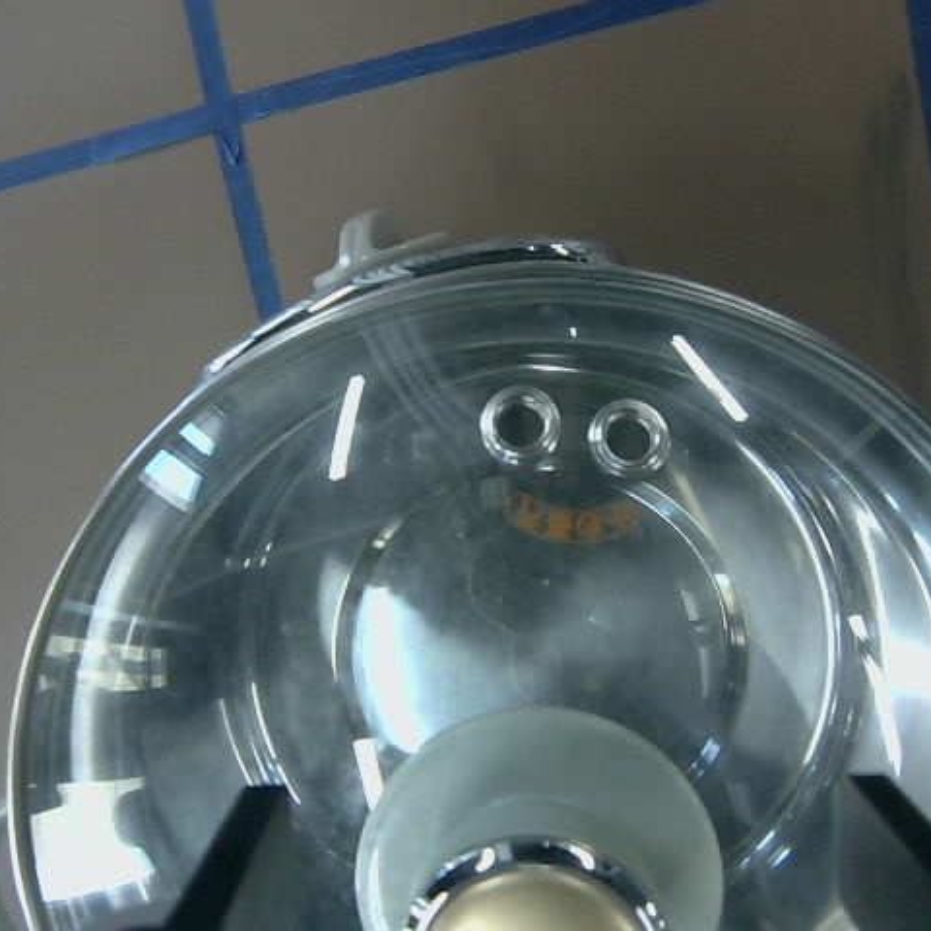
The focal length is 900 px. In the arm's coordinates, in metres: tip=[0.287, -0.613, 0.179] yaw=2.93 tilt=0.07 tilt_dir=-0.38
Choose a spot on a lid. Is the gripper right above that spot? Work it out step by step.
Lid: pixel (346, 606)
Spot straight below the gripper: (559, 796)
Error right in the image ≈ -0.062 m
Error up in the image ≈ 0.011 m
Image right, in the arm's axes = (cos(yaw), sin(yaw)) = (cos(2.93), sin(2.93)) = (-0.978, 0.210)
Image up, in the arm's axes = (-sin(yaw), cos(yaw)) = (-0.210, -0.978)
Move = error right * image right + error up * image up = -0.062 * (-0.978, 0.210) + 0.011 * (-0.210, -0.978) = (0.058, -0.024) m
Target = tip + move = (0.287, -0.613) + (0.058, -0.024) = (0.345, -0.637) m
Distance to move = sqrt(0.058^2 + (-0.024)^2) = 0.063 m
Lined up (within 0.02 m)? 0.063 >= 0.02, so no
